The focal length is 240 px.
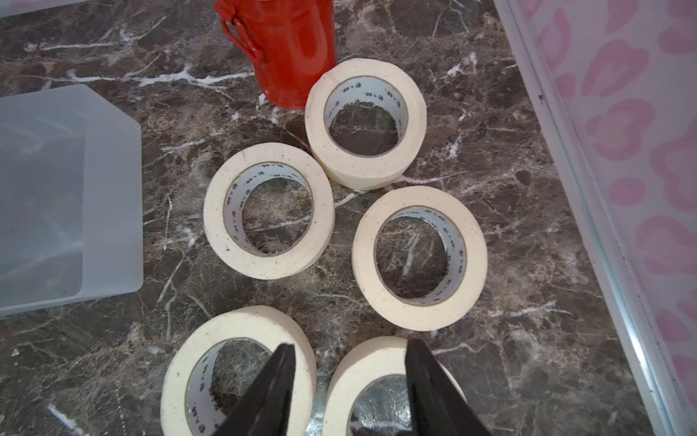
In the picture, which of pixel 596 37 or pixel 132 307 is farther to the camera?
pixel 596 37

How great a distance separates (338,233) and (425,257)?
0.09m

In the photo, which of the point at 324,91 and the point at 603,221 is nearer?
the point at 324,91

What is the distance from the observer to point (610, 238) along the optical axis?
286 millimetres

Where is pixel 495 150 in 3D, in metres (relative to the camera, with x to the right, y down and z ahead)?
(0.162, -0.069, 0.265)

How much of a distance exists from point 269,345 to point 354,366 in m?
0.07

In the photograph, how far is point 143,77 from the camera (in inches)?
10.94

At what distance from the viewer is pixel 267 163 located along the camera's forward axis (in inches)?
8.79

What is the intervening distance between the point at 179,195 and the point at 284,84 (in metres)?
0.15

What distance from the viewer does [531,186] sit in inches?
10.14

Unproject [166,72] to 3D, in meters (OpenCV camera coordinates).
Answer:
(-0.206, -0.157, 0.279)

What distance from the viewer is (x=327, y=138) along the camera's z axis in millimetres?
226

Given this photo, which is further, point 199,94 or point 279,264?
point 199,94

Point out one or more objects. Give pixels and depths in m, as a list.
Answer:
- red pen pot [290,49]: 0.199 m

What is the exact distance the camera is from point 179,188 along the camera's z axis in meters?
0.26

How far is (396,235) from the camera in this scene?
9.76 inches

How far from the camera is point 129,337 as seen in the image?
9.05 inches

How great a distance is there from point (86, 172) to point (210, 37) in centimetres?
19.3
